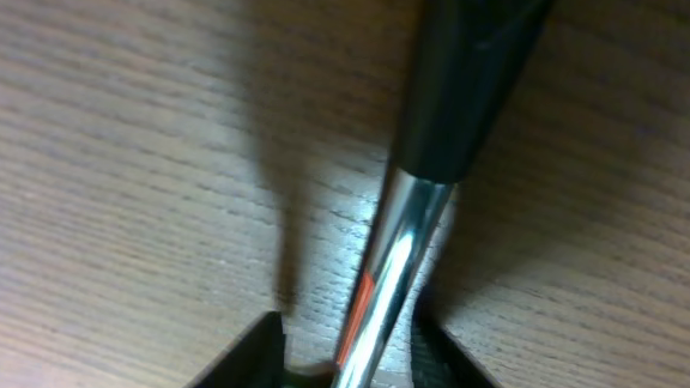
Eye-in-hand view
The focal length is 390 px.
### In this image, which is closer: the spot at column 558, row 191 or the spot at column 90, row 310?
The spot at column 558, row 191.

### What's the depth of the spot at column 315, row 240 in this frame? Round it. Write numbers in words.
Eight centimetres.

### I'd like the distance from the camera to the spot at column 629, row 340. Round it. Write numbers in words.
Nine centimetres.

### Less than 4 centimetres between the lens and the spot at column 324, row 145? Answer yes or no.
No.

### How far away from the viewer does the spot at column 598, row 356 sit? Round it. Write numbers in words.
Nine centimetres.

